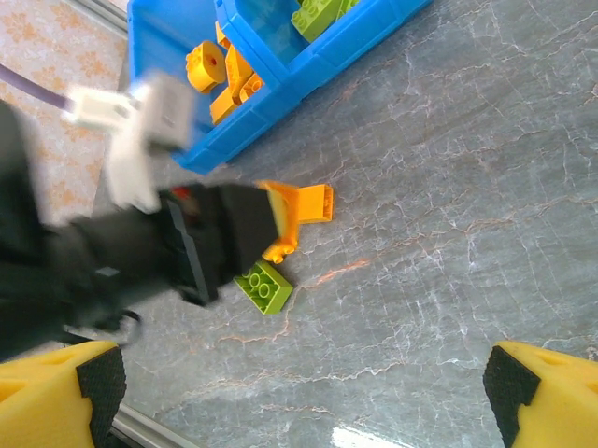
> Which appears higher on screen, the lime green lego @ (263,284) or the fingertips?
the lime green lego @ (263,284)
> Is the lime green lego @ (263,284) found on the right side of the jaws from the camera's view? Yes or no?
no
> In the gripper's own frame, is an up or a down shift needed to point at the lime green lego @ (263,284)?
down
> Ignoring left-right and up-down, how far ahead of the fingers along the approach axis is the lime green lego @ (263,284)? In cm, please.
21.2 centimetres
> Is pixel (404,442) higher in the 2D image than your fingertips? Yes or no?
no
